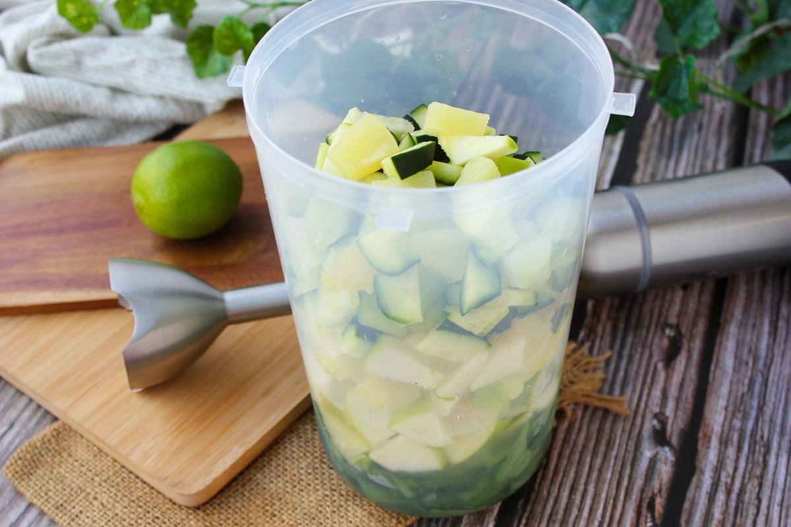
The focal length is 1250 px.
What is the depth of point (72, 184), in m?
0.75
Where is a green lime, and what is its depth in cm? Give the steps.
Pixel: (186, 190)
Edges: (132, 199), (241, 179)
Apparent size = sqrt((241 - 132)**2 + (199 - 179)**2) = 111 px
True size ~ 6.1 cm
Distance from the camera = focal length * true size / apparent size = 1250 * 6.1 / 111 = 68.7 cm
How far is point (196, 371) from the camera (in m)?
0.65
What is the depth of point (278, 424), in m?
0.62
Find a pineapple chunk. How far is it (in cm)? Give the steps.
Pixel: (362, 147)
Edges: (337, 168), (386, 127)
Apparent size = sqrt((386 - 337)**2 + (168 - 127)**2) = 64 px
True size ~ 2.6 cm
Distance from the camera = focal length * true size / apparent size = 1250 * 2.6 / 64 = 50.8 cm
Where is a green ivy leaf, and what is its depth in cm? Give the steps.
Pixel: (675, 86)
Edges: (673, 56), (677, 118)
Apparent size = sqrt((677 - 673)**2 + (118 - 56)**2) = 62 px
True size ~ 3.5 cm
Distance from the camera = focal length * true size / apparent size = 1250 * 3.5 / 62 = 70.6 cm
